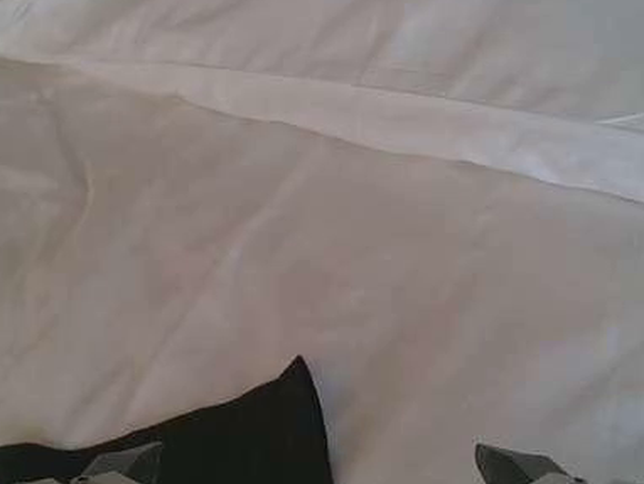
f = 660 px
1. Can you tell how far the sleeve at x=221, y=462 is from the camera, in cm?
30 centimeters
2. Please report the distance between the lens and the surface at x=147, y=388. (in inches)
14 inches
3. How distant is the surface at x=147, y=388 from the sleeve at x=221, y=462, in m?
0.07 meters
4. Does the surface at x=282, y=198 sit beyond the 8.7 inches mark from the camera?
yes
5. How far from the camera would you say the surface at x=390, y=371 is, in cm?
29 centimeters
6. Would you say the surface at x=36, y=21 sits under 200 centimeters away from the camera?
yes
